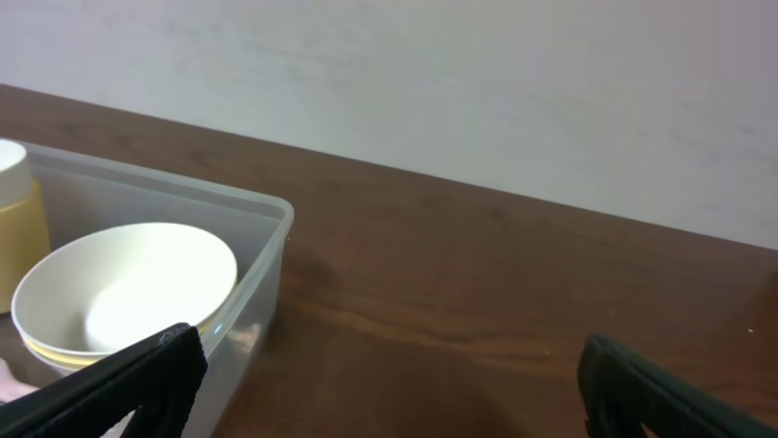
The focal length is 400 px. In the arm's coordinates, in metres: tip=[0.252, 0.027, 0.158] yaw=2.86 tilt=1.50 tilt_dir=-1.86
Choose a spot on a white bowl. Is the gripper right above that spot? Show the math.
White bowl: at (141, 278)
Spot straight below the gripper: below the picture
Gap right in the picture ≈ -0.159 m
Gap up in the picture ≈ 0.151 m
Picture right, in the arm's axes = (cos(yaw), sin(yaw)) = (cos(2.86), sin(2.86)) = (-0.961, 0.278)
Picture up, in the arm's axes = (-sin(yaw), cos(yaw)) = (-0.278, -0.961)
Move = gap right · picture right + gap up · picture up = -0.159 · (-0.961, 0.278) + 0.151 · (-0.278, -0.961) = (0.111, -0.189) m
Goal = tip + move = (0.252, 0.027) + (0.111, -0.189) = (0.363, -0.162) m
Distance to move = √(0.111² + (-0.189)²) = 0.219 m
Lined up (within 0.02 m)? 0.219 ≥ 0.02, so no
